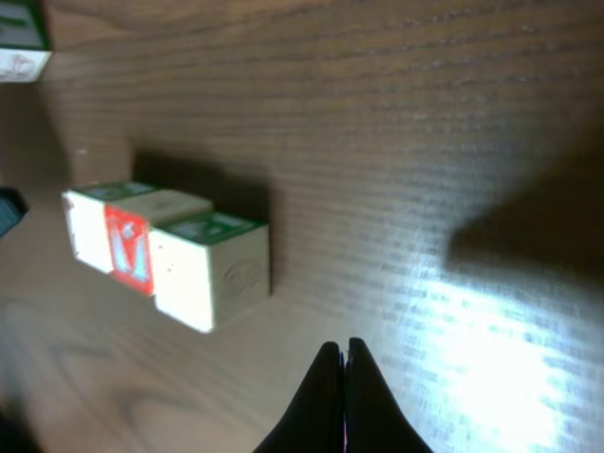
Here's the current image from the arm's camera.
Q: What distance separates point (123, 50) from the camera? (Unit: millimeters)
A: 179 mm
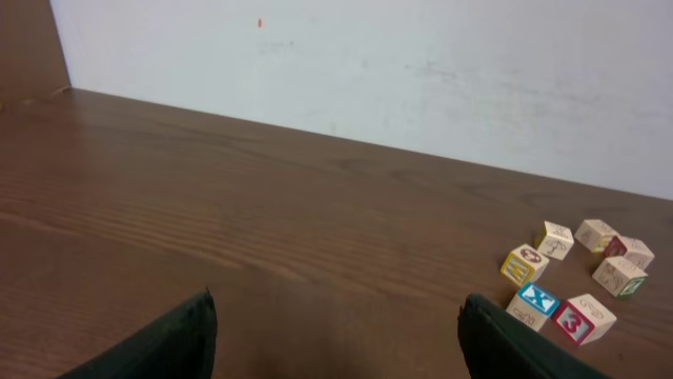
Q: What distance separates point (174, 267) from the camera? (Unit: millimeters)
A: 309 mm
